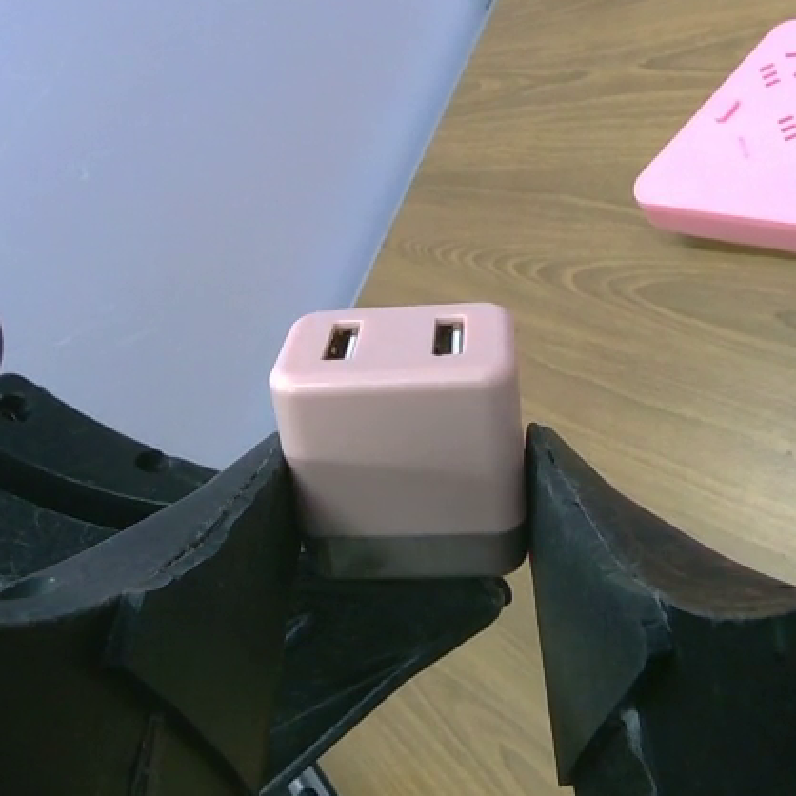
Can I get the width of the plug?
A: 2 cm B: 4 cm C: 7 cm
B
Compare the depth of the triangular strip and the plug; which is closer to the camera?
A: the triangular strip B: the plug
B
